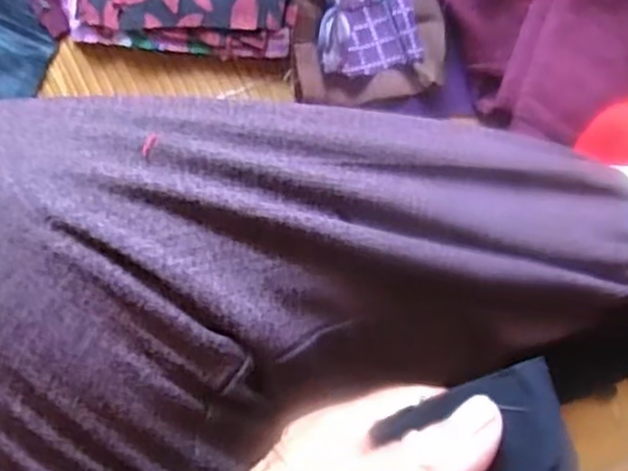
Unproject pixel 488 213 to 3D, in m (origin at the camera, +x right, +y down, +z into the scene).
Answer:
(0.070, -0.009, 0.280)

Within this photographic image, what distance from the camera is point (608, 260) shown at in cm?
30.5

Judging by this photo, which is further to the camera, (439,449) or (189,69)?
(189,69)

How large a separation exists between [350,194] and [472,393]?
92mm

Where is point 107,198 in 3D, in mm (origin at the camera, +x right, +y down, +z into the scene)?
(-59, -10, 224)

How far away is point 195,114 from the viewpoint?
0.261 meters

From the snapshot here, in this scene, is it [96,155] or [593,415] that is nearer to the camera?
[96,155]

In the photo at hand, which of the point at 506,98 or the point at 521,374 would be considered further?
the point at 506,98

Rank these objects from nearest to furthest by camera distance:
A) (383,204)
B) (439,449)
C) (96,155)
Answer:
(439,449) < (96,155) < (383,204)

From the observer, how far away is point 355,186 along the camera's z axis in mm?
260

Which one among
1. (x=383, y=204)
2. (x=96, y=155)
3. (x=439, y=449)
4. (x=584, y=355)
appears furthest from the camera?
(x=584, y=355)

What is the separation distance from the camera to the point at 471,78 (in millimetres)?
362

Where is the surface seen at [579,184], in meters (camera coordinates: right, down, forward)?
(0.116, -0.022, 0.302)

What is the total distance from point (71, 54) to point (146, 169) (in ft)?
0.528

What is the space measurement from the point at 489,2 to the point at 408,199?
0.145m

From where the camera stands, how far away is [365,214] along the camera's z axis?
264mm

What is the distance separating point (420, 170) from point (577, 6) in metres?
0.147

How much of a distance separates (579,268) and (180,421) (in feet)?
0.573

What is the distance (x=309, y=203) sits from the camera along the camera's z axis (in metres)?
0.258

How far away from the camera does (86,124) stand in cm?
23.7

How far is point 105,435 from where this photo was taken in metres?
0.231

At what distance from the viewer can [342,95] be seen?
1.173 feet

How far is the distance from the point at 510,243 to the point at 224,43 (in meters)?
0.169
